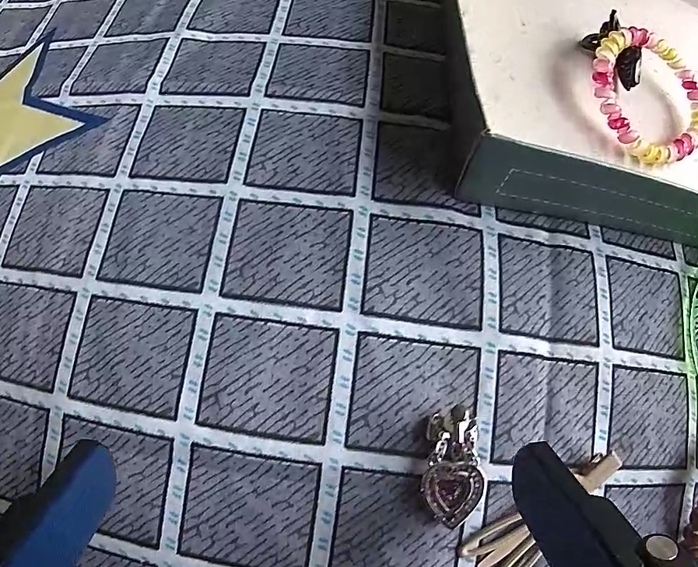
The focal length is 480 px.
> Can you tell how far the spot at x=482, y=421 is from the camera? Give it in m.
About 0.135 m.
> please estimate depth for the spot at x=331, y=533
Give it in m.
About 0.121 m.
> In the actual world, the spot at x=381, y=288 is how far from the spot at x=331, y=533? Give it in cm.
About 7.4 cm.
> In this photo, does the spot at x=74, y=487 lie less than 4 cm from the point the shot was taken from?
No.
